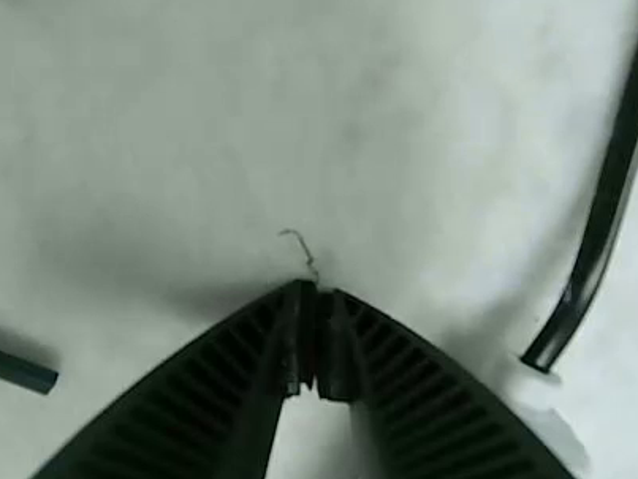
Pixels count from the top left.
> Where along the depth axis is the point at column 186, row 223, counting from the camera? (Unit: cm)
13.8 cm.
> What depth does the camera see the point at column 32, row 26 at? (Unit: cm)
12.4 cm.
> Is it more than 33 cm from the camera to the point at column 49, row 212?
No.
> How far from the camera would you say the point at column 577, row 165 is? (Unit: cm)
14.0 cm.
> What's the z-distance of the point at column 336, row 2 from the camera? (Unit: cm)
12.7 cm.
